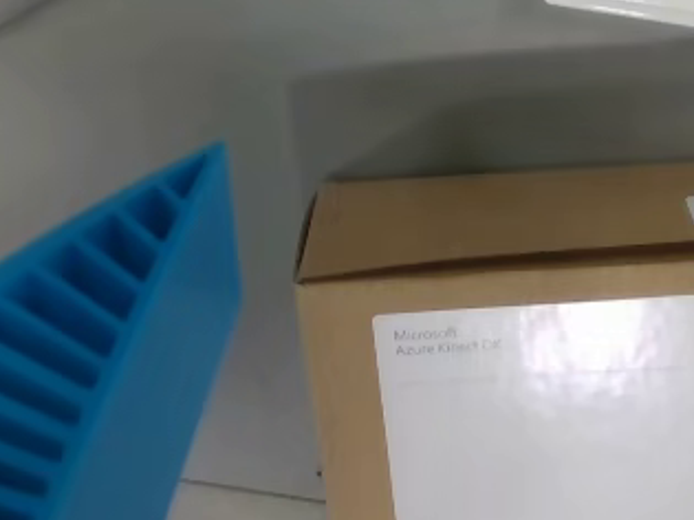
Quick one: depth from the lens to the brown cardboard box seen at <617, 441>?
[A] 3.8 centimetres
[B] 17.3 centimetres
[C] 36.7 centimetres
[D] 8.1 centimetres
C

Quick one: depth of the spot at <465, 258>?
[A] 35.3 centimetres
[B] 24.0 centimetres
A

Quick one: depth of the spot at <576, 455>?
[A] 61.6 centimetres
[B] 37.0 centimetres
B

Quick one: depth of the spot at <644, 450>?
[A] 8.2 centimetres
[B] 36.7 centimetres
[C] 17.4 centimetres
B

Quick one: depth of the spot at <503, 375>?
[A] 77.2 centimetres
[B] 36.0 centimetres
B

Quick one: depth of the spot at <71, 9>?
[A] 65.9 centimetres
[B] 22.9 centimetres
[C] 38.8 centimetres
C

